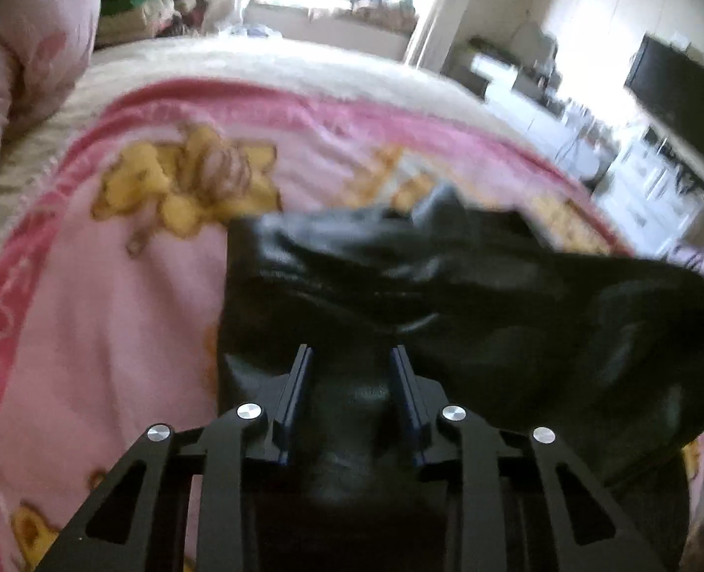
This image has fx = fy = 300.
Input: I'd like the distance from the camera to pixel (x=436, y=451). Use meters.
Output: ~0.066 m
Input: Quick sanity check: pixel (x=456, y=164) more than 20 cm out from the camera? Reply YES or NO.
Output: YES
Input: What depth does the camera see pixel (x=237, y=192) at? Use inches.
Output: ~9.5 in
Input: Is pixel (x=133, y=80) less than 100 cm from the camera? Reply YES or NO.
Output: YES
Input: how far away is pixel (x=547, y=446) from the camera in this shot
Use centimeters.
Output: ~5.7 cm
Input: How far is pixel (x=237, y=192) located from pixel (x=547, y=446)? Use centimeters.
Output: ~26.7 cm
